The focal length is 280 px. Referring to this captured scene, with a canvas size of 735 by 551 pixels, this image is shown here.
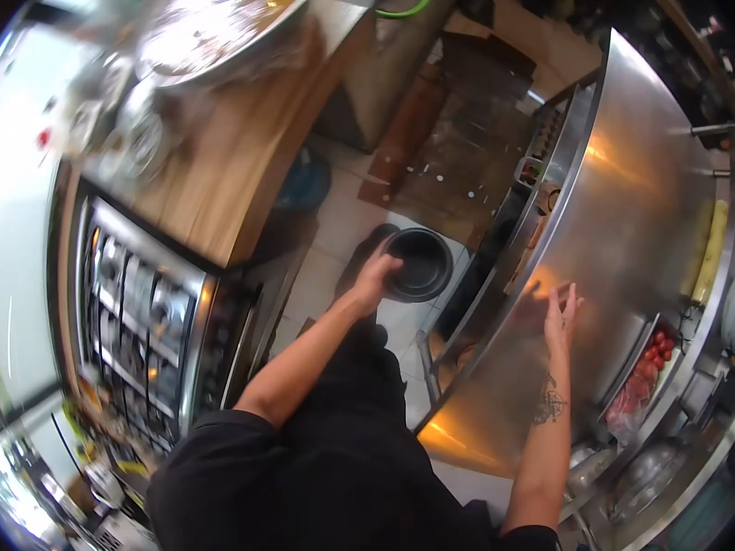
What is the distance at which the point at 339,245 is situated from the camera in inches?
52.31

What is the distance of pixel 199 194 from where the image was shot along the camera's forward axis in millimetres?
424

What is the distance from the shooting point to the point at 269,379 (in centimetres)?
39.4

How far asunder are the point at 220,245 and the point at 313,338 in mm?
225

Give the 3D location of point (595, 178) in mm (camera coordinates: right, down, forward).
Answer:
(607, -261, 540)

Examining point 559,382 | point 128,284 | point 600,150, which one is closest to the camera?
point 559,382

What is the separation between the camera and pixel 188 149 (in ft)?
1.340

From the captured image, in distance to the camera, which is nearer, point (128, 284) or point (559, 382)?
point (559, 382)

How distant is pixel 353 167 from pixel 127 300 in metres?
1.058

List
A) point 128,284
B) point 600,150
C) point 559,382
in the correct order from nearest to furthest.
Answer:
point 559,382 < point 600,150 < point 128,284

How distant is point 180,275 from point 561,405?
2.584ft

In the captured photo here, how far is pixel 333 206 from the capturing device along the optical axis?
51.51 inches

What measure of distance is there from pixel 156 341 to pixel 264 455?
1.973 ft

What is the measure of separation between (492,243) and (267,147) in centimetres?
89.7

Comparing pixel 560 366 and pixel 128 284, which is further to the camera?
pixel 128 284

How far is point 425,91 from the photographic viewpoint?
44.10 inches

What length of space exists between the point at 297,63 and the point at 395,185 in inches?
36.08

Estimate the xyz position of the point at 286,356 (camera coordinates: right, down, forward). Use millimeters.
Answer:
(-128, 128, 422)

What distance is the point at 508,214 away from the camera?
1.019 m

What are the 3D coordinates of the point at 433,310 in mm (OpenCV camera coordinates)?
(313, 166, 1325)

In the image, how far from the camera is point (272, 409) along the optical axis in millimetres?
371

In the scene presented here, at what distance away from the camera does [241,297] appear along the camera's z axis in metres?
0.661
